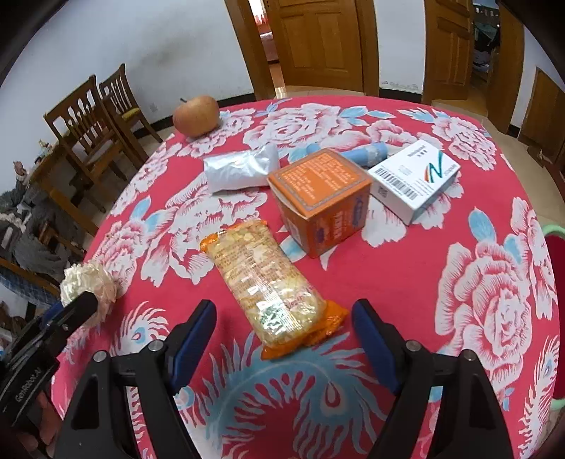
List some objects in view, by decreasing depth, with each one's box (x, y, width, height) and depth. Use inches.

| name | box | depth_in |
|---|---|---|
| silver foil packet | [203, 143, 77, 50] | 6.8 |
| blue tube | [341, 142, 47, 25] | 6.5 |
| white medicine box | [368, 140, 92, 85] | 5.4 |
| orange box | [268, 149, 104, 109] | 4.4 |
| packaged snack bar | [201, 220, 146, 139] | 4.2 |

